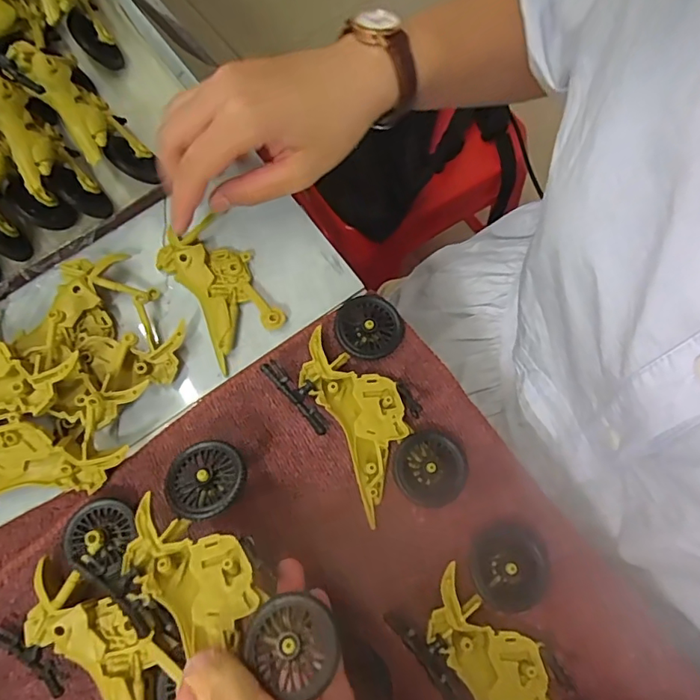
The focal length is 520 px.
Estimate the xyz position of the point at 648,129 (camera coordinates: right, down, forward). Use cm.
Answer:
(11.0, -8.1, 19.0)

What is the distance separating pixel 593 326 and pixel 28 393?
27.8 cm

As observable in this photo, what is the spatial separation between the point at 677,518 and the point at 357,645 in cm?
15.8

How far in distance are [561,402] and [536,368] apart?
0.03 m

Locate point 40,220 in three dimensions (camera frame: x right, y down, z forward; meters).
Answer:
(-0.181, -0.076, 0.304)

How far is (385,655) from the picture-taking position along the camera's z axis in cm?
25.1

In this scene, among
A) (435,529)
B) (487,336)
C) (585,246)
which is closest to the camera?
(585,246)

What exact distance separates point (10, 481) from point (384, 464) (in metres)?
0.19

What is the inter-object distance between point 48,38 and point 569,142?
34.8cm

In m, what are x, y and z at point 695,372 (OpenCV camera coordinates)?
(0.130, 0.008, 0.195)

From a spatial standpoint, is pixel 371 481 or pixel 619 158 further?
pixel 371 481

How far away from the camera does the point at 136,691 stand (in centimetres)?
23.1

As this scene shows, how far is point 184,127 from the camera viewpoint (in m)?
0.26

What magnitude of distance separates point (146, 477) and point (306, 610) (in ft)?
0.39

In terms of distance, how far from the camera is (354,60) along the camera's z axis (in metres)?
0.27

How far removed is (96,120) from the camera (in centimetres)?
29.8

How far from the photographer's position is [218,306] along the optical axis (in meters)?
0.30

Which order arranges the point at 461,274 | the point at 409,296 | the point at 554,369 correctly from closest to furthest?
1. the point at 554,369
2. the point at 461,274
3. the point at 409,296

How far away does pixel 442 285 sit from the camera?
0.44 m

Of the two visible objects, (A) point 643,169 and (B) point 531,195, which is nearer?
(A) point 643,169

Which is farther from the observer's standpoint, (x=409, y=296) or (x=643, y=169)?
(x=409, y=296)

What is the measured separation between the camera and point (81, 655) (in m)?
0.23

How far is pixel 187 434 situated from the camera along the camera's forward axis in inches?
11.15
